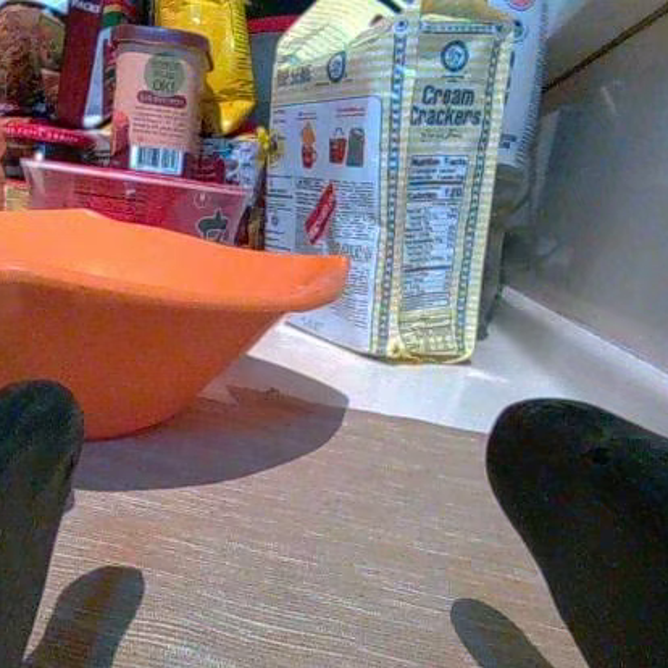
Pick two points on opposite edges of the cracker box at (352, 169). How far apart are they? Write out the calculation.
Real size ≈ 14.0 cm
Edge pixels: (270, 160), (494, 187)
Size in pixels = sqrt((494 - 270)^2 + (187 - 160)^2) = 226 px
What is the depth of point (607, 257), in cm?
34.1
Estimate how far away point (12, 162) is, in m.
0.427
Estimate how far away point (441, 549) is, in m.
0.164
